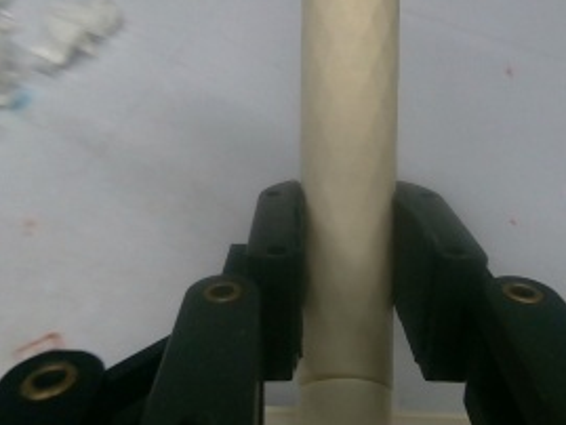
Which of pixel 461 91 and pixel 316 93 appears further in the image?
pixel 461 91

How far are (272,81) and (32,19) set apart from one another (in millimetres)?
119

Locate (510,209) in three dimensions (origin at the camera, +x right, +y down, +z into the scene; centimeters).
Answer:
(8.3, -0.1, 16.2)

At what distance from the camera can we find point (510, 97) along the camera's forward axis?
0.185 meters

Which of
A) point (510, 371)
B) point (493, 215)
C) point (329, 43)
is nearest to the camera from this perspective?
point (510, 371)

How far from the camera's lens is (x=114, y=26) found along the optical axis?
21.3 centimetres

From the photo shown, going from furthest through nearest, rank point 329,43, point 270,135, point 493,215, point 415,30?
point 415,30 → point 270,135 → point 493,215 → point 329,43

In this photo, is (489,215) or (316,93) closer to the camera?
(316,93)

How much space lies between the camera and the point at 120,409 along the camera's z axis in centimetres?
6.6

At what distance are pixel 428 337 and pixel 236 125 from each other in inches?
5.05

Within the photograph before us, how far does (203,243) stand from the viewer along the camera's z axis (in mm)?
163

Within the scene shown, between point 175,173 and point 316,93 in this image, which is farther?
point 175,173

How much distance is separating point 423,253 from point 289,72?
0.447ft

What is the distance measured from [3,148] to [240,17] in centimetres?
11.5

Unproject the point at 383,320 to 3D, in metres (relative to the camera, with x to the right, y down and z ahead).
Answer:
(0.021, 0.022, 0.094)

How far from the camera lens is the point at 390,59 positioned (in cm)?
9.3

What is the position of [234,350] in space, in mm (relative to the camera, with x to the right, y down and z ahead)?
(-6, 18, 61)

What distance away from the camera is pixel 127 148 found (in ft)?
0.599

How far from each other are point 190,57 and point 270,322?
15.5cm

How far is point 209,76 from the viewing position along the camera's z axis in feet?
0.645

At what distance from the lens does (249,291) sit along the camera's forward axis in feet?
0.240

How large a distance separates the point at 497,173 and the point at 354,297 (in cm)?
10.7

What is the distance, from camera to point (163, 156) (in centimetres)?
18.0
